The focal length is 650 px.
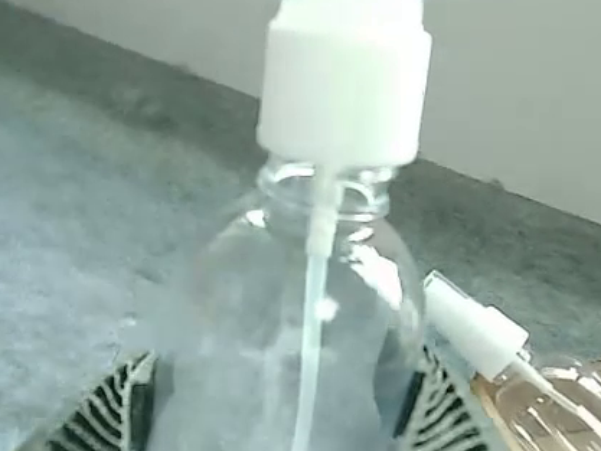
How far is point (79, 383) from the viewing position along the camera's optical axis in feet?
0.829

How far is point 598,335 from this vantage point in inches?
13.84

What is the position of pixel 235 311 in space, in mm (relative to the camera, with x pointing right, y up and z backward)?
(-10, -14, -102)

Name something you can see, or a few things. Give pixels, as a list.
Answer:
- bottle (277, 349)

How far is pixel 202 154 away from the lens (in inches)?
16.28

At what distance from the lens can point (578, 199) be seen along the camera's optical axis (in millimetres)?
449

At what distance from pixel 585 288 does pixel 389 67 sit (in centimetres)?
34.8

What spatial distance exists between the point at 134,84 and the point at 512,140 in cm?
26.9

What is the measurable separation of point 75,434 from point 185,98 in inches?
15.82

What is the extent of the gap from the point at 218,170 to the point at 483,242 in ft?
0.553

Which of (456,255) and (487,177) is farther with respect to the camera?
(487,177)

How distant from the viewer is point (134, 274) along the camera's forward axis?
12.22 inches

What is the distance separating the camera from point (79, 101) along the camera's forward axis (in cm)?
43.3

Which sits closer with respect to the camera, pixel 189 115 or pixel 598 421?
pixel 598 421

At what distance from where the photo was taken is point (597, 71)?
40.8 cm

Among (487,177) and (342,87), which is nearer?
(342,87)

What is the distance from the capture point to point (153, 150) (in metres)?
0.405

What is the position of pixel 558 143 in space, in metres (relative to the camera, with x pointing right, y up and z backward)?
(0.170, 0.054, -0.436)
